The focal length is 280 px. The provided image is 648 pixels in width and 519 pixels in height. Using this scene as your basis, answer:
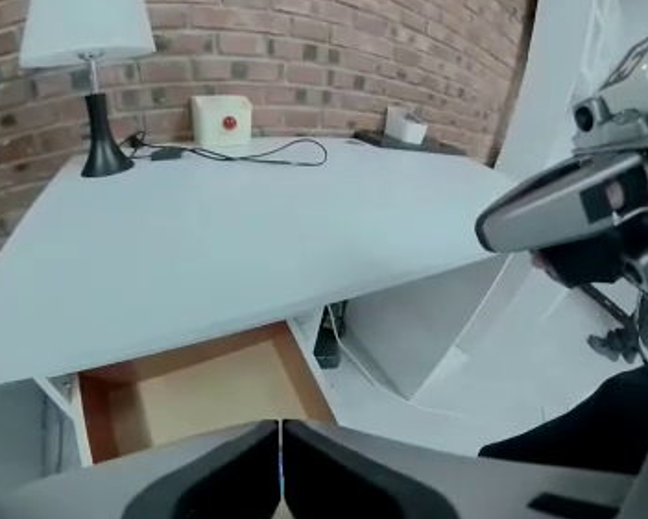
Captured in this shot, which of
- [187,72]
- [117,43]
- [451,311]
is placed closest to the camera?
[117,43]

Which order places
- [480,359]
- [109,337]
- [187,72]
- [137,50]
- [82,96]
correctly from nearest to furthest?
[109,337] < [137,50] < [82,96] < [187,72] < [480,359]

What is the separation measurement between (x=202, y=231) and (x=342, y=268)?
0.486 ft

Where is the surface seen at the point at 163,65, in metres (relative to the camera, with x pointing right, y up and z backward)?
(-0.337, 0.445, -0.494)

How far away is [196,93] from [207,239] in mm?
521

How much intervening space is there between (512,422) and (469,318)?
0.654m

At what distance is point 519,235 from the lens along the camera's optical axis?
0.151 m

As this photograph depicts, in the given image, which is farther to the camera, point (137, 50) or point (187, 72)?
point (187, 72)

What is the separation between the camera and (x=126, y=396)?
1.010ft

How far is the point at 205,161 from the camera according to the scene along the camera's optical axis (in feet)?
1.556

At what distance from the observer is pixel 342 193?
1.385 ft

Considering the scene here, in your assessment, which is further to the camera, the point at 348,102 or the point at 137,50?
the point at 348,102

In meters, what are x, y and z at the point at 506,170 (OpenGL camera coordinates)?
(0.938, 0.456, -1.321)

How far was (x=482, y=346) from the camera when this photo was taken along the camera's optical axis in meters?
1.232

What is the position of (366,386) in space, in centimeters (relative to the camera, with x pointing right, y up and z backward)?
(16.8, -46.8, -97.9)

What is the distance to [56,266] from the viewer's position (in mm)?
186

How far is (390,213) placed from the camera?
0.386 m

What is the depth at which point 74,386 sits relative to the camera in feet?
0.711

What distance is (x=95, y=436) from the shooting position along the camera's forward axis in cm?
21.2

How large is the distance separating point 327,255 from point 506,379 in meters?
1.299

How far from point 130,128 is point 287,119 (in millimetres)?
410

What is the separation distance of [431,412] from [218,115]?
1142 millimetres

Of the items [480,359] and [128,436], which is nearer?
[128,436]
